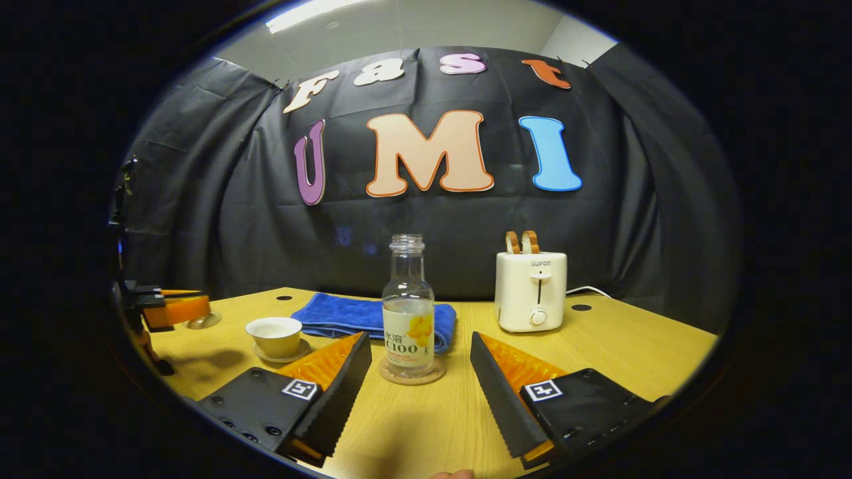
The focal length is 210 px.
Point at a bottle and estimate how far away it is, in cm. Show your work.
Location: (407, 295)
Edge pixels: (383, 306), (433, 305)
Apparent size = sqrt((433 - 383)^2 + (306 - 305)^2) = 50 px
Actual size: about 5.8 cm
Distance from the camera = focal length * actual size / apparent size = 210 * 5.8 / 50 = 24.4 cm
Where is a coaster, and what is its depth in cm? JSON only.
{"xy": [439, 366], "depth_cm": 25.7}
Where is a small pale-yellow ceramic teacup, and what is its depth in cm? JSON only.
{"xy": [273, 331], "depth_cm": 22.9}
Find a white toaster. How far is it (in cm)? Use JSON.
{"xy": [530, 273], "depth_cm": 33.4}
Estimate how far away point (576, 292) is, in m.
0.53
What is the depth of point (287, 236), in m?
0.72
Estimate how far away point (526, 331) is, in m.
0.34
